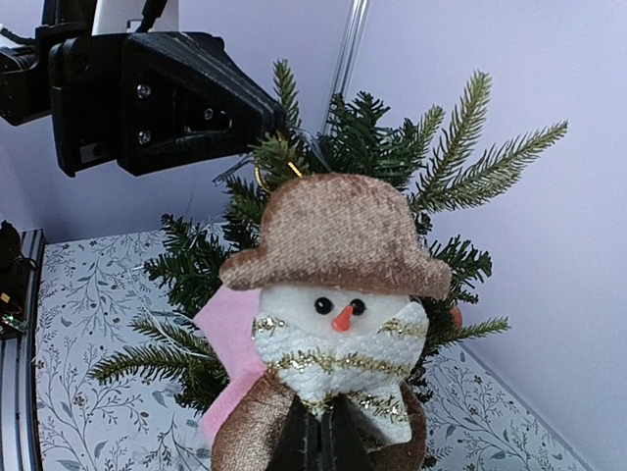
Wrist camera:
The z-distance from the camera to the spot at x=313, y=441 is seven centimetres.
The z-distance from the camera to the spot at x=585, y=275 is forty-one centimetres.
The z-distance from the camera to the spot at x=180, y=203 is seventy-seven centimetres.
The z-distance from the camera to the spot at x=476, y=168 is seventeen centimetres.
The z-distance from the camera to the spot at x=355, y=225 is nine centimetres.
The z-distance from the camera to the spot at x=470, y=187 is eighteen centimetres.
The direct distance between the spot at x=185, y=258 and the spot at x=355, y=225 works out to fifteen centimetres.
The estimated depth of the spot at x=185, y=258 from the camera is twenty-one centimetres.
